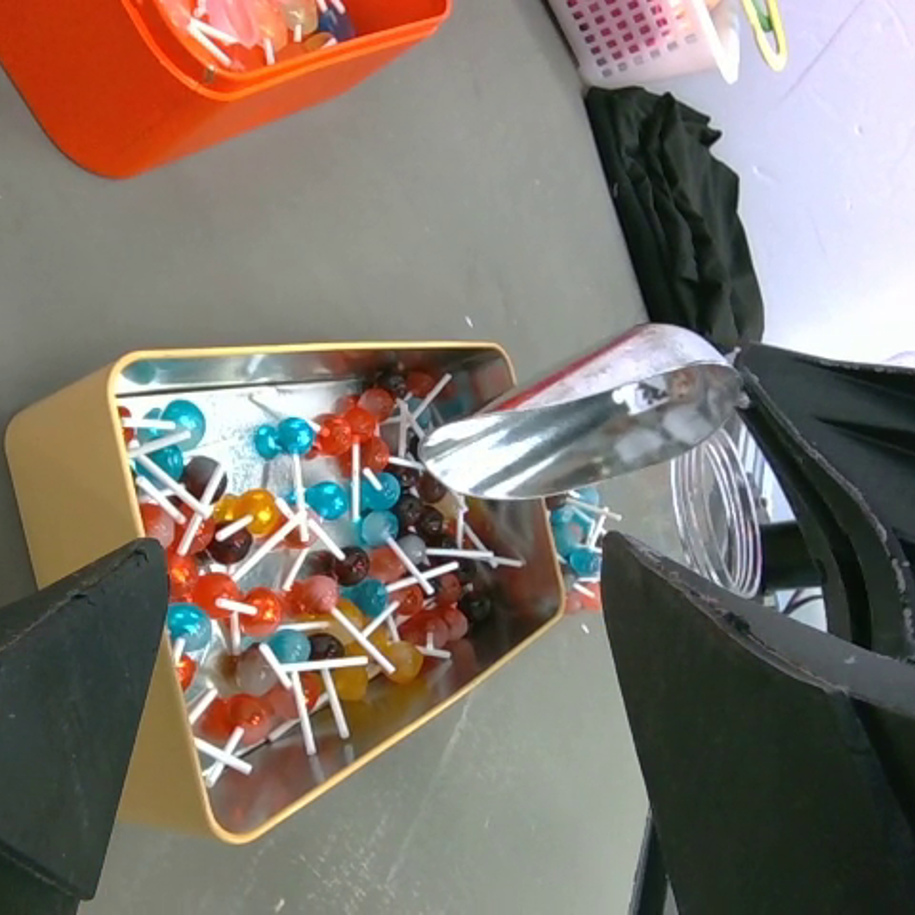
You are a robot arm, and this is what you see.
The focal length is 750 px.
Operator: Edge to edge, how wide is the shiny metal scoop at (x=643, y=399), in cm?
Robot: 4.2 cm
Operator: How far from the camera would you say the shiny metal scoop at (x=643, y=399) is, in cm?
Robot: 24.6 cm
